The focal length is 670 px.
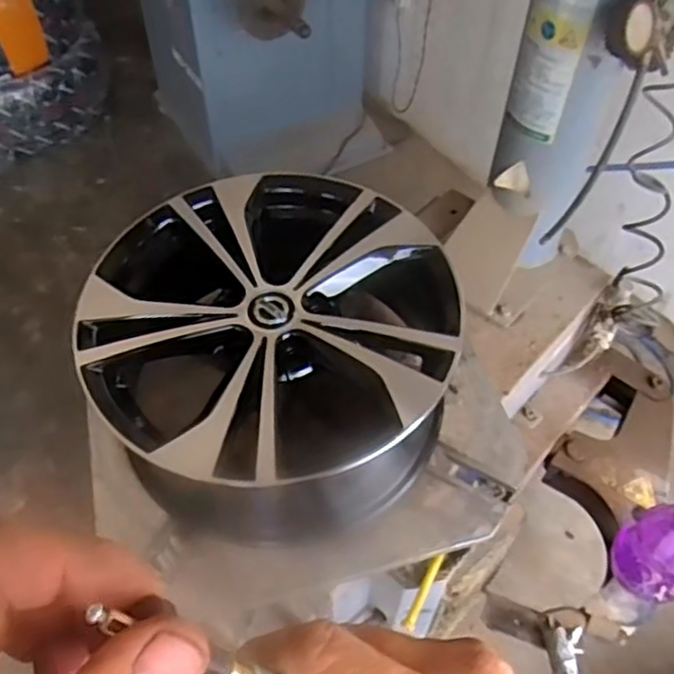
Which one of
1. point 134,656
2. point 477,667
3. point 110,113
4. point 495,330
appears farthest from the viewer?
point 110,113

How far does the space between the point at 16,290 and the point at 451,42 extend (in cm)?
145.0

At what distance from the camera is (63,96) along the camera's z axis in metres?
2.161

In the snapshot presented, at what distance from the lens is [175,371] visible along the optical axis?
97.2cm

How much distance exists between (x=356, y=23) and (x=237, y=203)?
1402mm

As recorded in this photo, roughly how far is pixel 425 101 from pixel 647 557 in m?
1.660

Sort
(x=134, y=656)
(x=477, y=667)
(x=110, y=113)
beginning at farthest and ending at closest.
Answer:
1. (x=110, y=113)
2. (x=477, y=667)
3. (x=134, y=656)

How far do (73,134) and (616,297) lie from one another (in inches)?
72.15

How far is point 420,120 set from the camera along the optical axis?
2.306m

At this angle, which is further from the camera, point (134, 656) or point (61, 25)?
point (61, 25)

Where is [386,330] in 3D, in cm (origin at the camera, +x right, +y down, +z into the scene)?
(5.5, -0.7, 74.4)

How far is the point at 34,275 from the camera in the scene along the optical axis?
189.1 centimetres

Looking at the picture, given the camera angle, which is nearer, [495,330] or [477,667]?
[477,667]

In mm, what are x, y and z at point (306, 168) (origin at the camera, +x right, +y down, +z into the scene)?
(-96, -525, 2092)

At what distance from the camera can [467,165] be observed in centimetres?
224.9

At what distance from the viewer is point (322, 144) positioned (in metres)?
2.087

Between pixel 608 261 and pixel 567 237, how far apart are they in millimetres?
584

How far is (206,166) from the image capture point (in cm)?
220.8

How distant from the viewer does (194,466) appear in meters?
0.640

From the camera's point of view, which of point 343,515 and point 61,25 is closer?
point 343,515

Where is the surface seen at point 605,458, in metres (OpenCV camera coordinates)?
(0.482, 0.219, 1.209)

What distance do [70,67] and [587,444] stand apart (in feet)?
6.312

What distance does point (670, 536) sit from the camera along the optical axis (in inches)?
38.91
